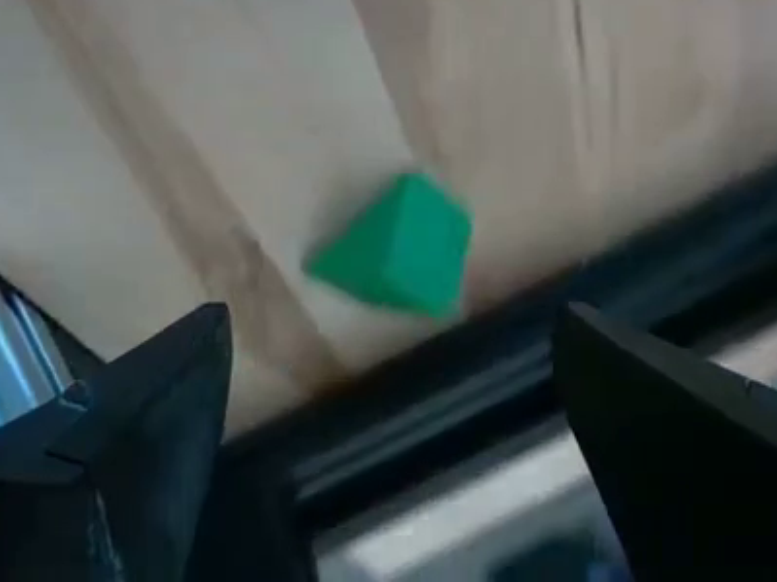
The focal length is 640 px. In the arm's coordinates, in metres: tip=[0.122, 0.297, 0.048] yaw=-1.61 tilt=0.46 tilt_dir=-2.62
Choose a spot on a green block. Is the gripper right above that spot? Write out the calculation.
Green block: at (392, 261)
Spot straight below the gripper: (329, 138)
Error right in the picture ≈ 0.011 m
Error up in the picture ≈ -0.026 m
Picture right, in the arm's axes = (cos(yaw), sin(yaw)) = (cos(-1.61), sin(-1.61)) = (-0.039, -0.999)
Picture up, in the arm's axes = (-sin(yaw), cos(yaw)) = (0.999, -0.039)
Move = error right · picture right + error up · picture up = 0.011 · (-0.039, -0.999) + (-0.026) · (0.999, -0.039) = (-0.026, -0.010) m
Goal = tip + move = (0.122, 0.297) + (-0.026, -0.010) = (0.096, 0.287) m
Distance to move = √((-0.026)² + (-0.010)²) = 0.028 m
Lined up (within 0.02 m)? 0.028 ≥ 0.02, so no
